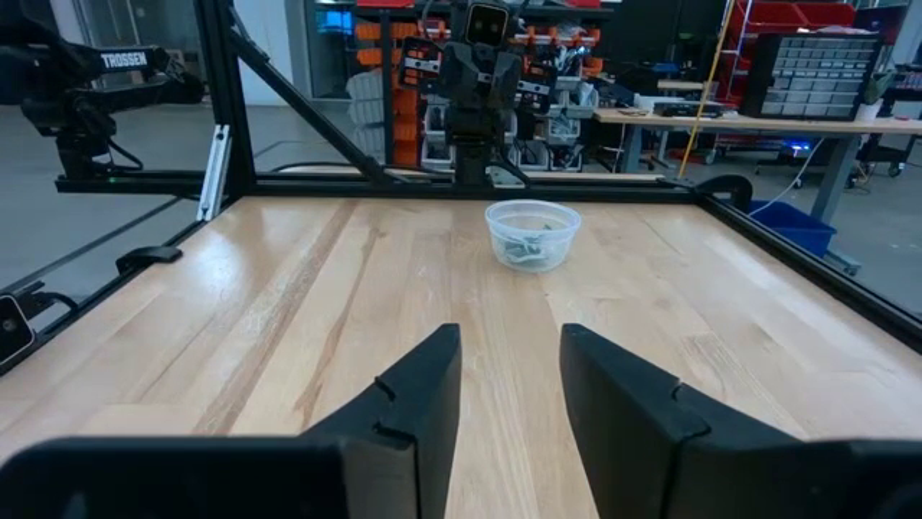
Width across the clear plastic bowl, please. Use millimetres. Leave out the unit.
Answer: 85
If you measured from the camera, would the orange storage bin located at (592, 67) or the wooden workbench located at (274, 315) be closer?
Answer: wooden workbench
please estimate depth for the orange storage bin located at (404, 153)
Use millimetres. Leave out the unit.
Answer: 2536
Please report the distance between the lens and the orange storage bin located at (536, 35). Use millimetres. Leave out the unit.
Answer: 2075
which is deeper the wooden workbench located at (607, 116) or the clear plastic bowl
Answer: wooden workbench
